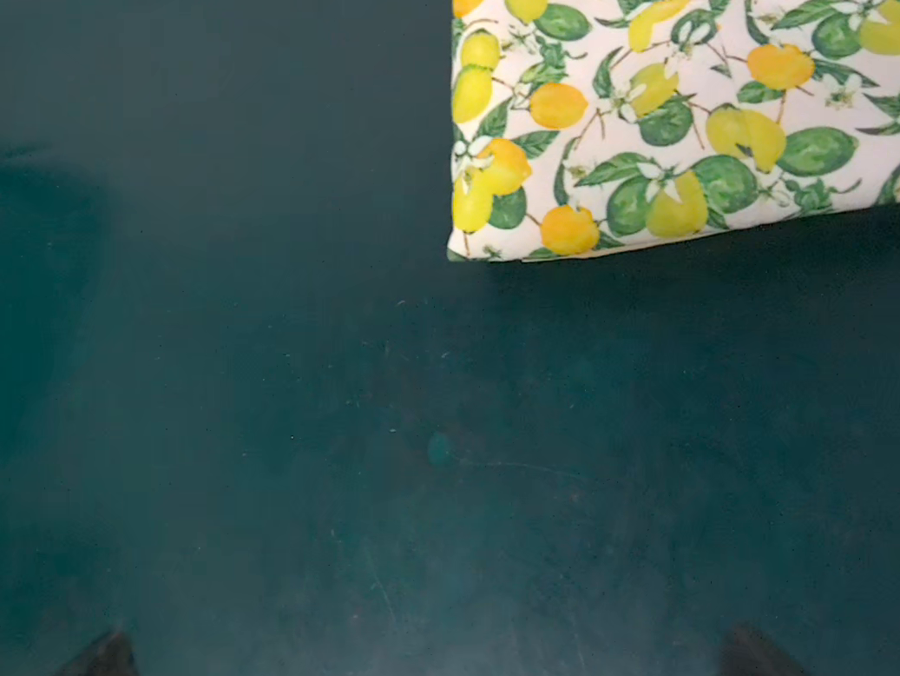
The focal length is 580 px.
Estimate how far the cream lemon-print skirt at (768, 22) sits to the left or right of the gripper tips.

5.6 in right

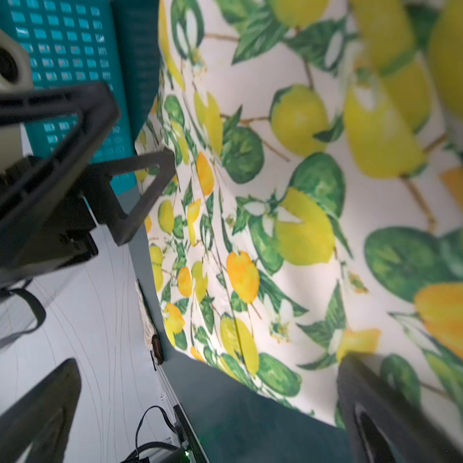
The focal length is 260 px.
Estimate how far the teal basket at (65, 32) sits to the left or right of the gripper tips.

5.1 in left

